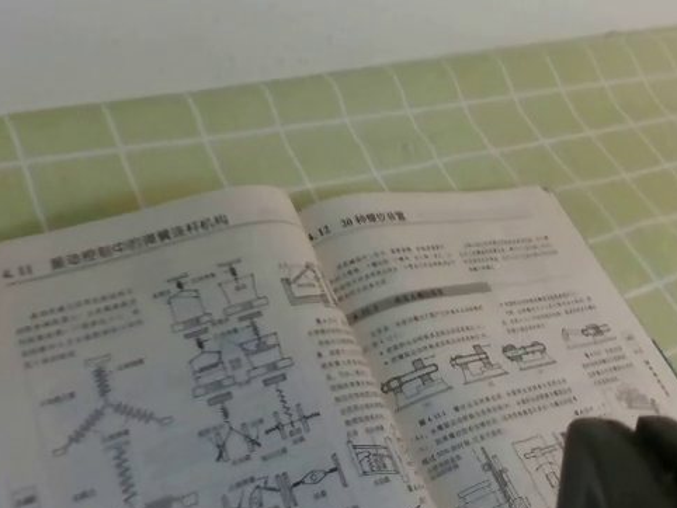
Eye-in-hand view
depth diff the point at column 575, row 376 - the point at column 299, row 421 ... 11.7 cm
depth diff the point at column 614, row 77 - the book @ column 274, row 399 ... 36.9 cm
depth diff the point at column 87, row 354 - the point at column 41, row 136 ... -8.2 cm
